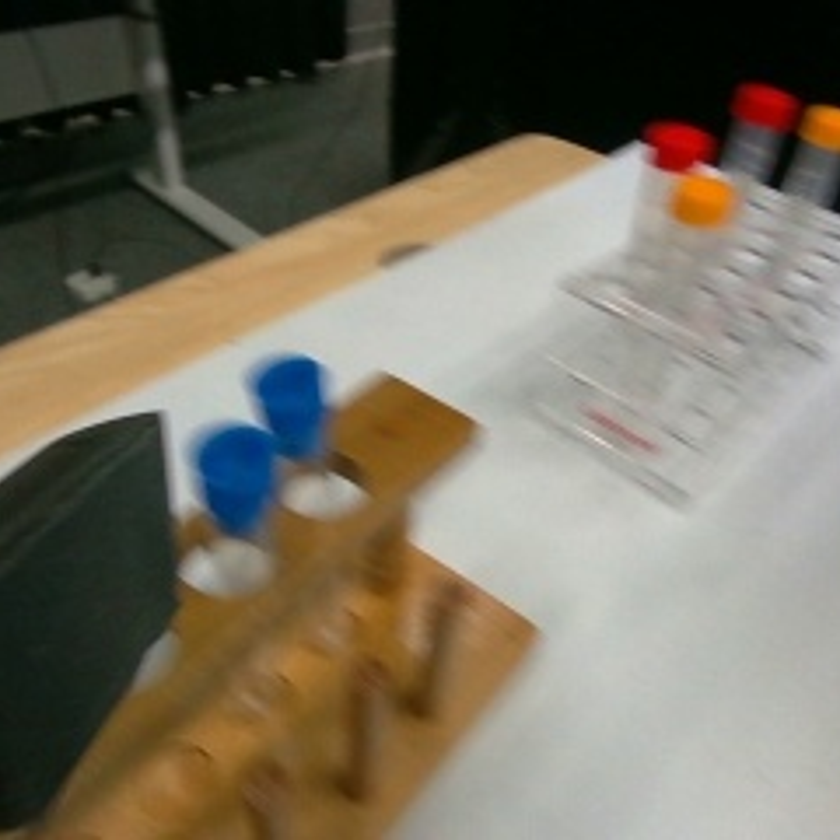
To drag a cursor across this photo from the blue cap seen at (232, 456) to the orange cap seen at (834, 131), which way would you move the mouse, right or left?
Right.
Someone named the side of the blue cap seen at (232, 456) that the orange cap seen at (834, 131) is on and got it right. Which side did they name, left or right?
Right.
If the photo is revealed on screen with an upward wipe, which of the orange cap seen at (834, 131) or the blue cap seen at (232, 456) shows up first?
The blue cap.
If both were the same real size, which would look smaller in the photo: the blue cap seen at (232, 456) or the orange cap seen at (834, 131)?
The orange cap.
